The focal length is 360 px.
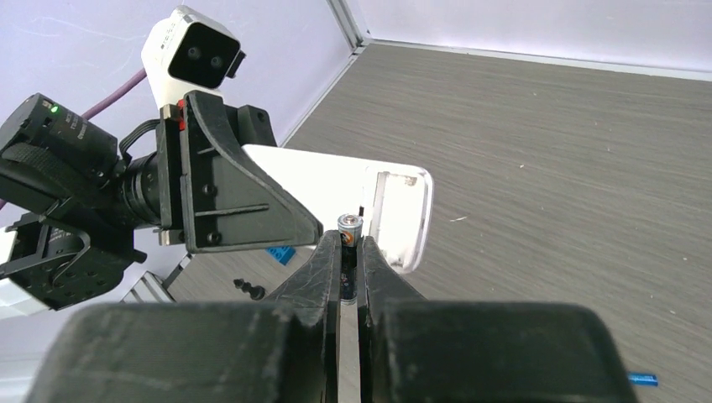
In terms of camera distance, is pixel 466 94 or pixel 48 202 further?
pixel 466 94

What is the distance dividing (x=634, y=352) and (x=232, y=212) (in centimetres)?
42.1

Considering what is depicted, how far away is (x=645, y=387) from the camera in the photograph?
0.351 m

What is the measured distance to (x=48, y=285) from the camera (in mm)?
276

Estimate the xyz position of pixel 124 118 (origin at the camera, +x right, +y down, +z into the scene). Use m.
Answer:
(-0.407, -0.146, 0.626)

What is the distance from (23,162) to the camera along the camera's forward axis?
0.707 feet

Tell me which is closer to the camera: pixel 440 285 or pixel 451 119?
pixel 440 285

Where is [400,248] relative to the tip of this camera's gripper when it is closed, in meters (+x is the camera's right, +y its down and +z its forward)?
(0.024, 0.006, 0.031)

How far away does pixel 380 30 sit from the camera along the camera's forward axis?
861mm

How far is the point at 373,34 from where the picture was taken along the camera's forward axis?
893mm

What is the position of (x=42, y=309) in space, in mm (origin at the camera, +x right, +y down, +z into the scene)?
(-253, 85, 287)

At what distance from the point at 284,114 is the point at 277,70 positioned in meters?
0.103

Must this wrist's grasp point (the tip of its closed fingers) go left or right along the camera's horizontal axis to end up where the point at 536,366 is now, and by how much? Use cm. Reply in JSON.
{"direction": "right", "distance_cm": 1.9}

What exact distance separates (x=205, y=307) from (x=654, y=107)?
649 mm

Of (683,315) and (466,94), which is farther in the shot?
(466,94)

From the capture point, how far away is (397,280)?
0.097 metres

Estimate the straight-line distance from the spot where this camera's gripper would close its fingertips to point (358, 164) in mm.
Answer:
55

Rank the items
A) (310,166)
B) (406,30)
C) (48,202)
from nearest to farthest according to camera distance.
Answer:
(310,166) < (48,202) < (406,30)

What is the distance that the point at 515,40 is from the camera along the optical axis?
0.665m

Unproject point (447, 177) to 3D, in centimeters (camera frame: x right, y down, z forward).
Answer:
(14.3, -4.0, 57.9)

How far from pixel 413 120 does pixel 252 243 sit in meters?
0.522

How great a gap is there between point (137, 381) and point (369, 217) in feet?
0.518

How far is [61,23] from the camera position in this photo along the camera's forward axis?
52.6 cm

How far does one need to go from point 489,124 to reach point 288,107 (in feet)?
1.566

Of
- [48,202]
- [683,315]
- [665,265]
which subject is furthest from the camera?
[665,265]

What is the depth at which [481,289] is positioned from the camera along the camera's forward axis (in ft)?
1.537

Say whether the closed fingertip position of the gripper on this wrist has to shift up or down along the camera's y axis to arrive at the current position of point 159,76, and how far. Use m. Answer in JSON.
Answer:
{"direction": "up", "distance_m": 0.100}
